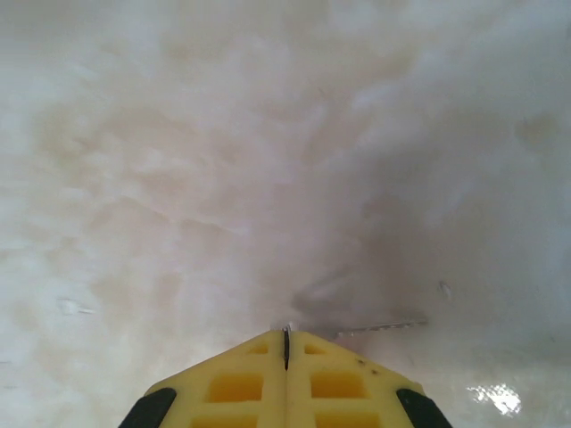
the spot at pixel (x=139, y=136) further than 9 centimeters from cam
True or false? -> true
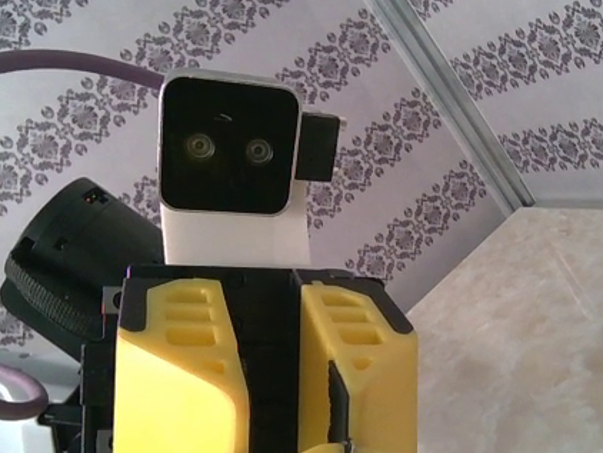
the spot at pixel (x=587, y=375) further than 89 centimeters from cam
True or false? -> false
